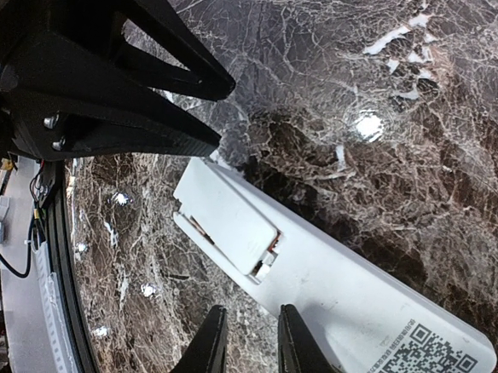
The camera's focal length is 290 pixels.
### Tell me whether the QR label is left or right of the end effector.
right

